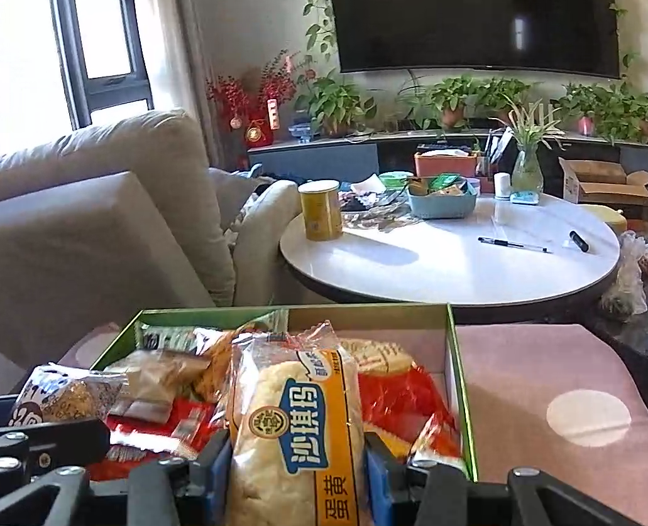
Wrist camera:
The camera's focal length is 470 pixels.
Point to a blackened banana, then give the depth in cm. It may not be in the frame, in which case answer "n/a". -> n/a
Is the point at (522, 390) or is the yellow-labelled bread packet the farther one from the camera? It may not be in the frame, in which case answer "n/a". -> the point at (522, 390)
